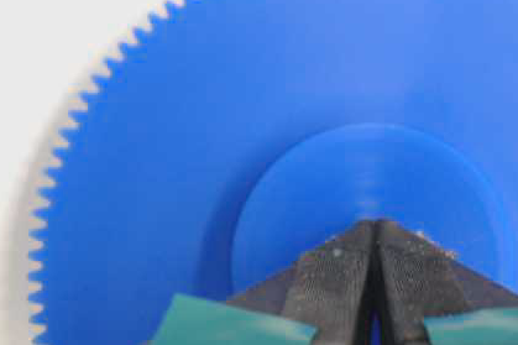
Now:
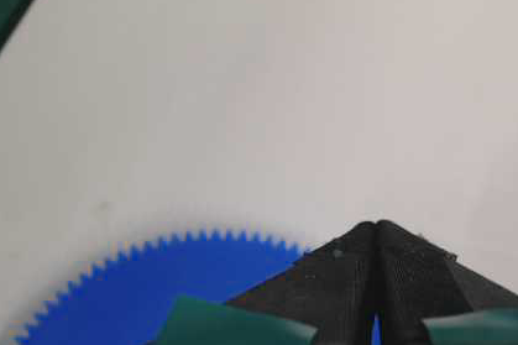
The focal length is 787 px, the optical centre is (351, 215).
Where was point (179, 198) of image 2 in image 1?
out of view
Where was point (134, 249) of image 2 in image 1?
out of view
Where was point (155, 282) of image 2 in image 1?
out of view
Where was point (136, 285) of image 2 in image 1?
out of view
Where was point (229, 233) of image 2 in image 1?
out of view
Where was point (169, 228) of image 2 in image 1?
out of view
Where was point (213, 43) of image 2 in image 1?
out of view
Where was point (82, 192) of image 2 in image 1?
out of view
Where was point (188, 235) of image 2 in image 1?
out of view
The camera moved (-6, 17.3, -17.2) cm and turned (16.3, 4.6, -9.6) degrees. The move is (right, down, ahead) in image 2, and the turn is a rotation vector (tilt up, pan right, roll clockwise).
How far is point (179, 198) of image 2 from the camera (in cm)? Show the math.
Match in image 1: out of view, so can't triangulate
Estimated depth ≈ 29.7 cm
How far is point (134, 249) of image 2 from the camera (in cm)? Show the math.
Match in image 1: out of view, so can't triangulate
Estimated depth ≈ 28.2 cm
